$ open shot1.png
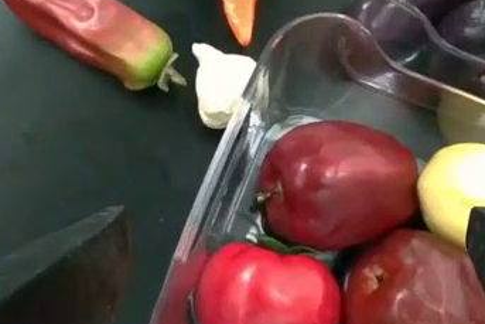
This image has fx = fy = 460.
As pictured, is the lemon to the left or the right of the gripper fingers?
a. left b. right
b.
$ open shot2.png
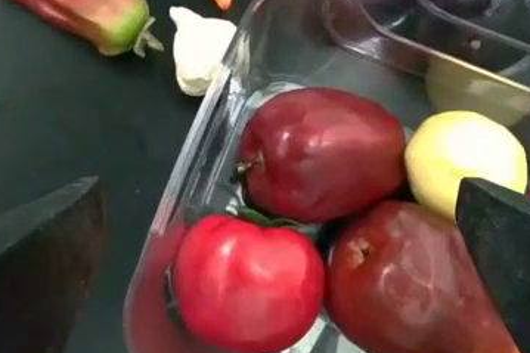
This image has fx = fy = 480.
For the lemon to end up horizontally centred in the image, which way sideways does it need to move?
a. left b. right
a.
